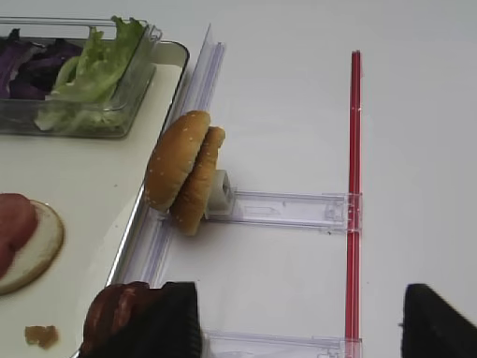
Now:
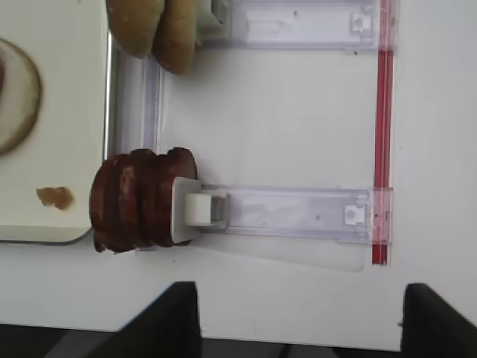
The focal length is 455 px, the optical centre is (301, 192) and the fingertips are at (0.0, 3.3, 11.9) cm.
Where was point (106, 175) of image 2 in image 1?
[108, 294]
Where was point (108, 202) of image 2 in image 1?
[104, 313]
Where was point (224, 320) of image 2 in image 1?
out of view
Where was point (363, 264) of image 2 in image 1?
out of view
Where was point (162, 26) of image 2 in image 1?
[187, 183]
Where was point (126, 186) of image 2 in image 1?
[124, 302]
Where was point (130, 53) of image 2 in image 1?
[154, 205]
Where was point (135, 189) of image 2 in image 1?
[131, 305]
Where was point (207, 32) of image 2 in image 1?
[214, 208]
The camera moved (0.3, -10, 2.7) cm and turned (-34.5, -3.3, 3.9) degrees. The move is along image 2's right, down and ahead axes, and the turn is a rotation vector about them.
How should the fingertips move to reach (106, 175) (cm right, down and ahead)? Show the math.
Same point in image 1: (108, 294)
Lens distortion: small
With the camera's turn undone = (108, 294) rotated by (34.5, 3.3, -3.9) degrees = (129, 23)
Shift in y = 23 - 175 = -152 px
Pixels from centre = 23 - 192 = -169 px
Depth = (focal length × move down - pixels from centre × move ahead) / shift = (455 × (-10) - (-169) × 2.7) / (-152) = (-4550 - (-456.3)) / (-152) = -4093.7 / (-152) = 26.9 cm
Right of the camera = (x - centre x) × depth / focal length = (106 - 301) × 26.9 / 455 = -11.5 cm
Down from the camera = (y - centre y) × depth / focal length = (175 - 192) × 26.9 / 455 = -1.0 cm
Offset = (right, down, depth) - fingertips = (-11.5, -1.0, 26.9) - (0.0, 3.3, 11.9) = (-11.5, -4.3, 15.0) cm
If I closed now, would that point be between the fingertips? no
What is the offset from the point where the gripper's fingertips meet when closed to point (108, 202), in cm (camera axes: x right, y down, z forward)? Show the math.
Same point in image 1: (104, 313)
Lens distortion: small
With the camera's turn undone = (104, 313) rotated by (34.5, 3.3, -3.9) degrees = (131, 43)
Shift in y = 43 - 202 = -159 px
Pixels from centre = 43 - 192 = -149 px
Depth = (focal length × move down - pixels from centre × move ahead) / shift = (455 × (-10) - (-149) × 2.7) / (-159) = (-4550 - (-402.3)) / (-159) = -4147.7 / (-159) = 26.1 cm
Right of the camera = (x - centre x) × depth / focal length = (108 - 301) × 26.1 / 455 = -11.1 cm
Down from the camera = (y - centre y) × depth / focal length = (202 - 192) × 26.1 / 455 = 0.6 cm
Offset = (right, down, depth) - fingertips = (-11.1, 0.6, 26.1) - (0.0, 3.3, 11.9) = (-11.1, -2.7, 14.2) cm
If I closed now, would that point be between the fingertips? no
